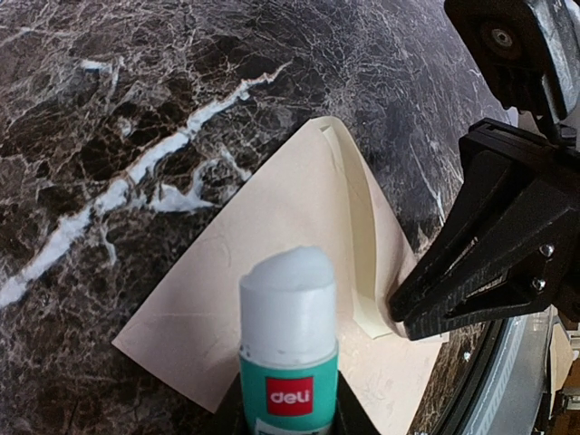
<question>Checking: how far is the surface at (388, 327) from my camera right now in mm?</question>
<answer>132 mm</answer>
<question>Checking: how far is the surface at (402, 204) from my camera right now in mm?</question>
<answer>167 mm</answer>
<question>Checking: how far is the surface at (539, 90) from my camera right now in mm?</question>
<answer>70 mm</answer>
